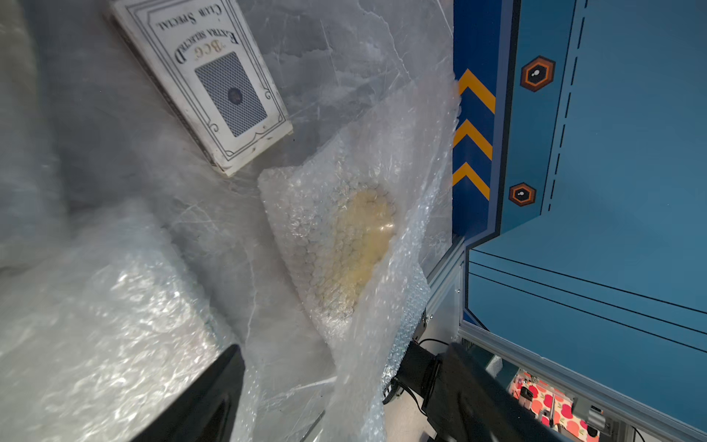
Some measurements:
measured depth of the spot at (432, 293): 518 mm.
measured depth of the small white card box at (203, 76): 144 mm.
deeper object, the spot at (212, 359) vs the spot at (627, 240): The spot at (627, 240).
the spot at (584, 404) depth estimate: 671 mm.
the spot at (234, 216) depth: 191 mm.
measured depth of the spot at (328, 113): 237 mm.
